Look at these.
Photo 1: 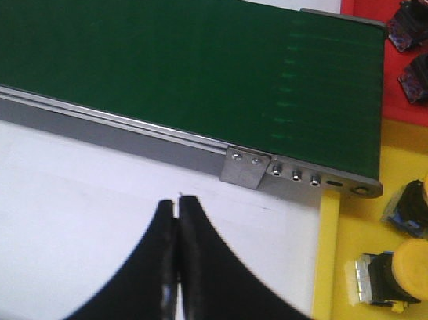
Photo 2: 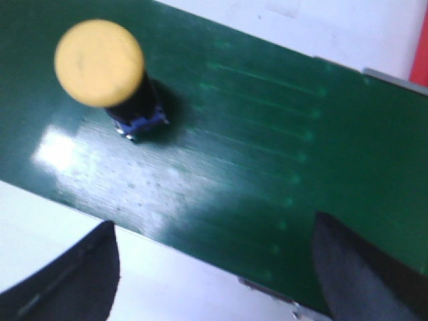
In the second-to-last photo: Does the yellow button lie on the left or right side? Right.
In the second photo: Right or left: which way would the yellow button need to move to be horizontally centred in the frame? Right.
